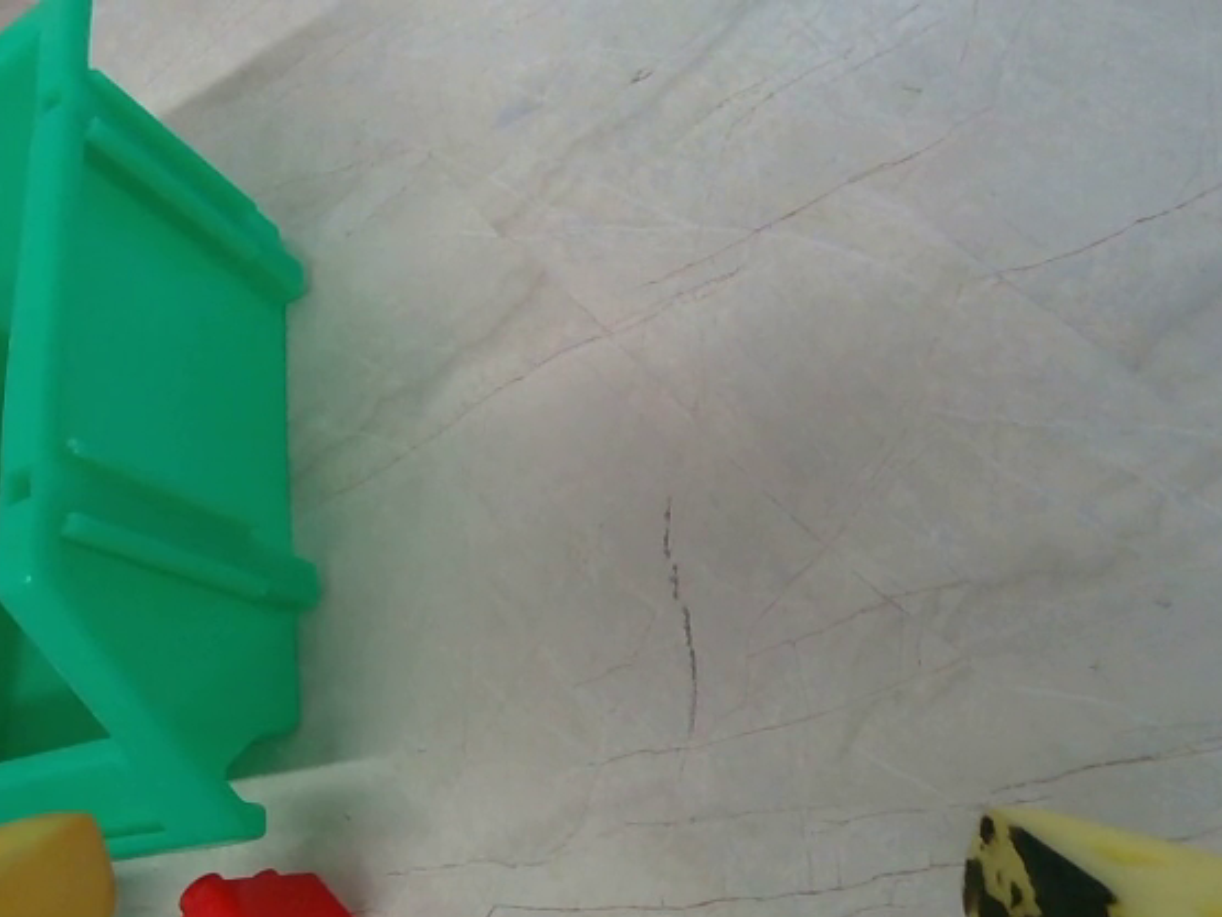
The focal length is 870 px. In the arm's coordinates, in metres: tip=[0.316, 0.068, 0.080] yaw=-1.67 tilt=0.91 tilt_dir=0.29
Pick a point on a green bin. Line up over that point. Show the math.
Green bin: pixel (71, 581)
Spot straight below the gripper: (706, 854)
Offset right in the image ≈ -0.083 m
Offset up in the image ≈ 0.042 m
Image right, in the arm's axes = (cos(yaw), sin(yaw)) = (cos(-1.67), sin(-1.67)) = (-0.099, -0.995)
Image up, in the arm's axes = (-sin(yaw), cos(yaw)) = (0.995, -0.099)
Move = offset right × image right + offset up × image up = -0.083 × (-0.099, -0.995) + 0.042 × (0.995, -0.099) = (0.050, 0.078) m
Goal = tip + move = (0.316, 0.068) + (0.050, 0.078) = (0.366, 0.146) m
Length of the move = √(0.050² + 0.078²) = 0.093 m
Already lined up (within 0.02 m)? 0.093 ≥ 0.02, so no
